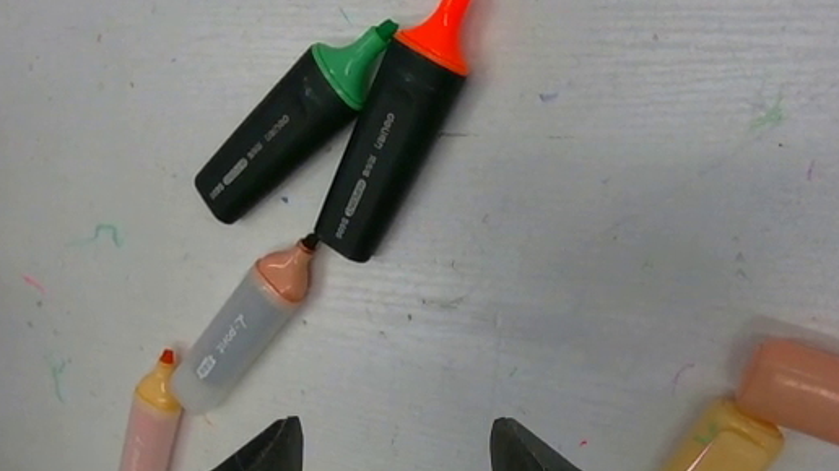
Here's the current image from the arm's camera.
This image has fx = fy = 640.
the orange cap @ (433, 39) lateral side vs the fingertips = right
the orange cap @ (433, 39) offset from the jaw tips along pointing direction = 11 cm
